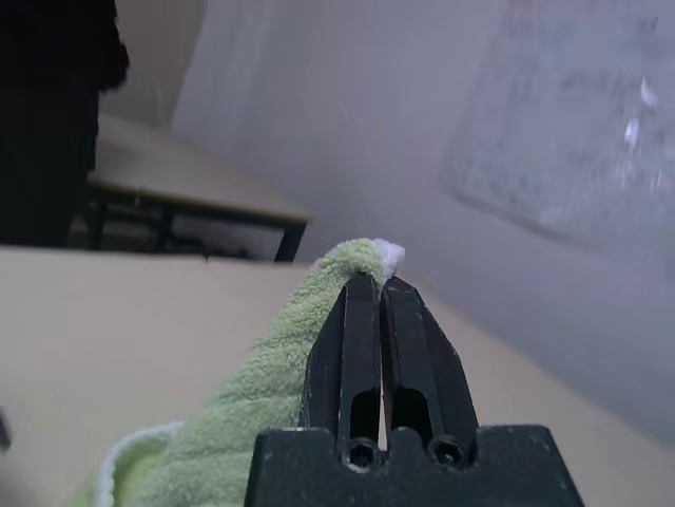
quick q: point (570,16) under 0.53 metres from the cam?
nope
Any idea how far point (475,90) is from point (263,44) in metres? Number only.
1.18
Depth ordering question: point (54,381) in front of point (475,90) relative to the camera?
yep
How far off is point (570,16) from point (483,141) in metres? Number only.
0.37
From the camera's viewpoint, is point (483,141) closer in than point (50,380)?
nope
